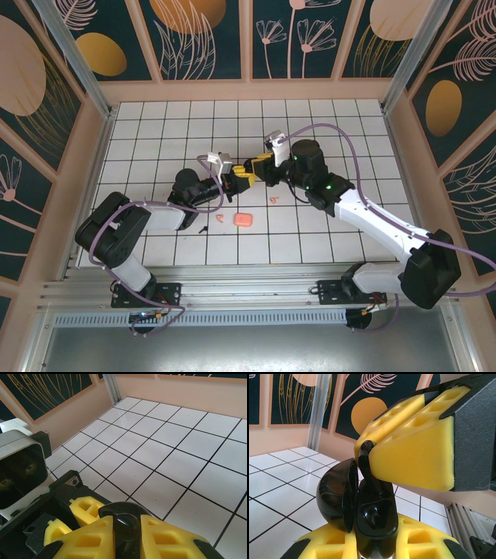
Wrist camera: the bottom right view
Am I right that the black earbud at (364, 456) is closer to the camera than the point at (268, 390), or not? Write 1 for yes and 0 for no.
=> 1
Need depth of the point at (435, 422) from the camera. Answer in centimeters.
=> 6.4 cm
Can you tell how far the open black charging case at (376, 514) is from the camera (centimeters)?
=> 7.6 cm
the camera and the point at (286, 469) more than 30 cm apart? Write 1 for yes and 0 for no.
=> 1
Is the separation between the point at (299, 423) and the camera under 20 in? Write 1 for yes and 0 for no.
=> 0
